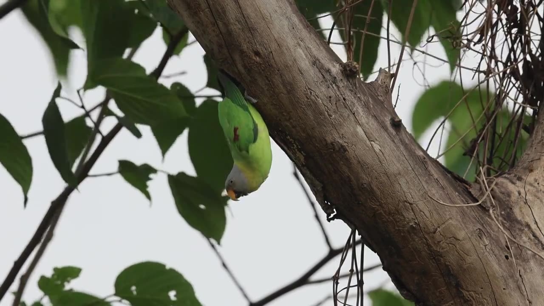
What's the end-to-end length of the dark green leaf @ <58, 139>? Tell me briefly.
Somewhere around 0.5 feet.

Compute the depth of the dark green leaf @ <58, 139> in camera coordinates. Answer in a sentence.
It's about 4.2 feet away.

